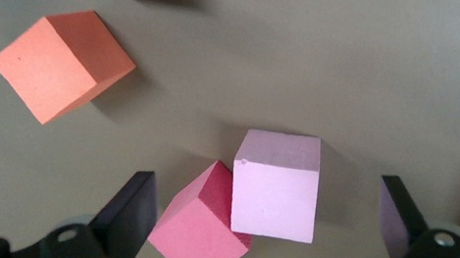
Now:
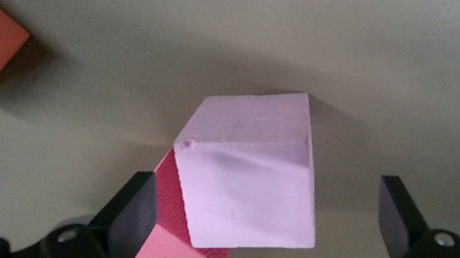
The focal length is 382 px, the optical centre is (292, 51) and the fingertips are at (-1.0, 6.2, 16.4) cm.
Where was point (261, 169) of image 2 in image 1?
[286, 185]
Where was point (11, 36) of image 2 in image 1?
[123, 65]
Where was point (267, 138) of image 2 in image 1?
[293, 166]
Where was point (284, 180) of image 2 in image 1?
[299, 195]
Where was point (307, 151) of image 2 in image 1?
[318, 178]
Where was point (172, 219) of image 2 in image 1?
[219, 209]
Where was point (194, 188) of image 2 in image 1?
[241, 191]
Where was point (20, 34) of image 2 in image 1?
[129, 65]
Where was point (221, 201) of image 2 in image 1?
[256, 202]
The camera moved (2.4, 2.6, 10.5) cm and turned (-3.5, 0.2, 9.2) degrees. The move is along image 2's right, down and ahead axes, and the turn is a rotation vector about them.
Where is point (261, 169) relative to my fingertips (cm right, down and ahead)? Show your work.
In image 1: (286, 185)
Lens distortion: small
Corrected for the turn = (286, 185) rotated by (3.5, -0.2, -9.2) degrees = (304, 159)
Shift in x = 304 − 261 = 43 px
Pixels from centre = 304 − 292 = 12 px
Depth = (focal length × move right − pixels from centre × move ahead) ÷ shift = (382 × 2.4 − 12 × 10.5) ÷ 43 = (916.8 − 126) ÷ 43 = 790.8 ÷ 43 = 18.4 cm
Right of the camera = (x − centre x) × depth ÷ focal length = (261 − 292) × 18.4 ÷ 382 = -1.5 cm
Down from the camera = (y − centre y) × depth ÷ focal length = (169 − 51) × 18.4 ÷ 382 = 5.7 cm
From the fingertips = (right, down, depth) − fingertips = (-1.5, 5.7, 18.4) − (-1.0, 6.2, 16.4) = (-0.5, -0.5, 2.0) cm
Between the fingers? no
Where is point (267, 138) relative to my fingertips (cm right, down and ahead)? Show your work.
In image 1: (293, 166)
Lens distortion: small
Corrected for the turn = (293, 166) rotated by (3.5, -0.2, -9.2) degrees = (308, 140)
Shift in x = 308 − 267 = 41 px
Pixels from centre = 308 − 292 = 16 px
Depth = (focal length × move right − pixels from centre × move ahead) ÷ shift = (382 × 2.4 − 16 × 10.5) ÷ 41 = (916.8 − 168) ÷ 41 = 748.8 ÷ 41 = 18.3 cm
Right of the camera = (x − centre x) × depth ÷ focal length = (267 − 292) × 18.3 ÷ 382 = -1.2 cm
Down from the camera = (y − centre y) × depth ÷ focal length = (138 − 51) × 18.3 ÷ 382 = 4.2 cm
From the fingertips = (right, down, depth) − fingertips = (-1.2, 4.2, 18.3) − (-1.0, 6.2, 16.4) = (-0.2, -2.0, 1.9) cm
Between the fingers? no
